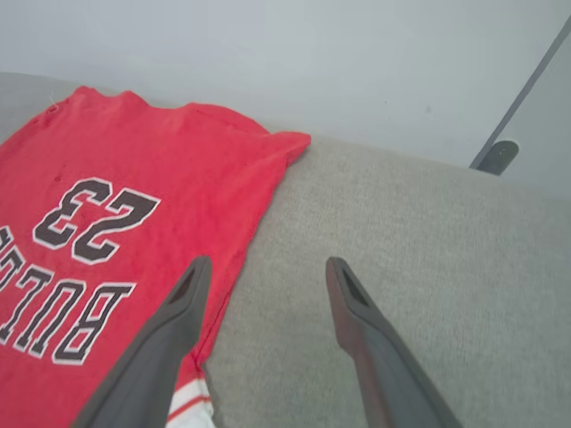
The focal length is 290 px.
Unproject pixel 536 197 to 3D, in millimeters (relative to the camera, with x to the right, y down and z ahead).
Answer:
(265, -18, 321)

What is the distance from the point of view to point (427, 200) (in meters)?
0.301

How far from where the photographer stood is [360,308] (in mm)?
87

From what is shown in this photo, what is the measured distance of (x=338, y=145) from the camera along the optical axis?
350mm

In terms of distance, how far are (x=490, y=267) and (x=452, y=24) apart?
303 mm

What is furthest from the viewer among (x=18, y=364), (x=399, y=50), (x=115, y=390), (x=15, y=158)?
(x=399, y=50)

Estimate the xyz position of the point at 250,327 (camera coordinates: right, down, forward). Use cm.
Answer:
(-2.6, 8.4, 21.6)

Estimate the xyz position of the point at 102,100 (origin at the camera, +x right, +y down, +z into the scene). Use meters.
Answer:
(-0.260, -0.162, 0.396)

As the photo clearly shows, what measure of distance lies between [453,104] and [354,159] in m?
0.227

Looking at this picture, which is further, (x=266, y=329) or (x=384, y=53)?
(x=384, y=53)

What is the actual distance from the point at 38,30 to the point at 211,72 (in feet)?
1.245

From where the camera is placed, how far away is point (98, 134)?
34.3 cm

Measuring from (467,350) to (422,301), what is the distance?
0.044 meters

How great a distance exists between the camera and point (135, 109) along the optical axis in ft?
1.241

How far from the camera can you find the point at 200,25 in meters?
0.451

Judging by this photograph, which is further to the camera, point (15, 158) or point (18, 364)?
point (15, 158)

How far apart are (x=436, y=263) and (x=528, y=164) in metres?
0.481

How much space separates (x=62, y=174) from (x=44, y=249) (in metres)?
0.095

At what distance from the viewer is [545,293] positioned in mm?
251

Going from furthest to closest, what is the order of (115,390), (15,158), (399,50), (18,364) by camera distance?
(399,50) → (15,158) → (18,364) → (115,390)

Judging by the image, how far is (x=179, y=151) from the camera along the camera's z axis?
12.83 inches

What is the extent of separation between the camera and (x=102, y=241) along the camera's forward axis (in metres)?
0.248

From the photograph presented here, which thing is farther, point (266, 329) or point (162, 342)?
point (266, 329)
